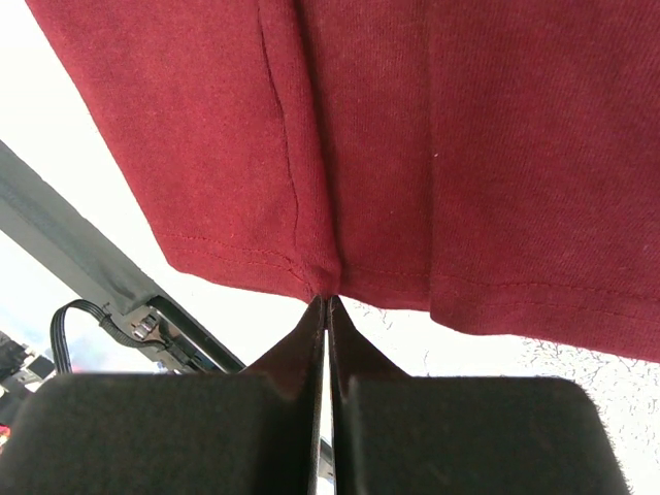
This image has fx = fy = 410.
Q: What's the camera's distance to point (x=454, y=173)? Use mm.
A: 101 mm
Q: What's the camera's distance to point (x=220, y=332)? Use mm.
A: 242 mm
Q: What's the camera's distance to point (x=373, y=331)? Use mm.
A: 170 mm
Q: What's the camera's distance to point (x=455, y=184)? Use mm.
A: 102 mm
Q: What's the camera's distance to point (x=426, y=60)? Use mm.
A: 89 mm
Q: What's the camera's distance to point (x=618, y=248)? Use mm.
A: 97 mm
